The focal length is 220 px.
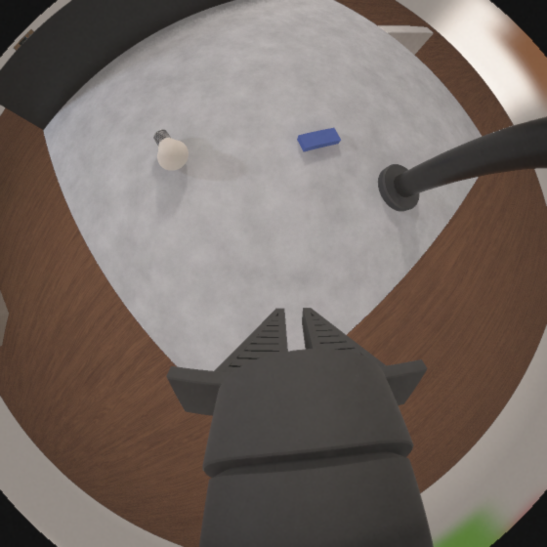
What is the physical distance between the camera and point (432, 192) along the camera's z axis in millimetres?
350

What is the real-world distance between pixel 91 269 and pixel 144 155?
1159 mm

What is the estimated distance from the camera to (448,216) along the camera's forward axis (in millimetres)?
357

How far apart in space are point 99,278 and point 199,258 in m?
1.177

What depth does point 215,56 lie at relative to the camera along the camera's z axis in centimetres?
29.3

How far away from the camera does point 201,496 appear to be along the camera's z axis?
1191 mm

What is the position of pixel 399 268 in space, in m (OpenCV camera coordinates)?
(0.231, -0.010, 0.352)

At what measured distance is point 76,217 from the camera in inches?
11.70

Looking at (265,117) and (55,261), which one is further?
(55,261)

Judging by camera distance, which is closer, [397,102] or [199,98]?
[199,98]

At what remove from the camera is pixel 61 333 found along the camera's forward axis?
1.009 m

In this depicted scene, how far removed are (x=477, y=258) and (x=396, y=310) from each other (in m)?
0.990

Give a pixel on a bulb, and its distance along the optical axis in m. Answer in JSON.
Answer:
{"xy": [170, 151], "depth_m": 0.261}

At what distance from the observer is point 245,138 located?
316mm

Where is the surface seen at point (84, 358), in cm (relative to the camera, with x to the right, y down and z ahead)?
(-134.4, 60.8, 103.8)

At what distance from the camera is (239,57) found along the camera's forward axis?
298 millimetres

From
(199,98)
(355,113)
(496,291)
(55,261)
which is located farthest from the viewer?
(496,291)

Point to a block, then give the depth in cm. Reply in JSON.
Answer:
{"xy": [318, 139], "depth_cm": 31.1}

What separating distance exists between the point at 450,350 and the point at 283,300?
177.4 centimetres
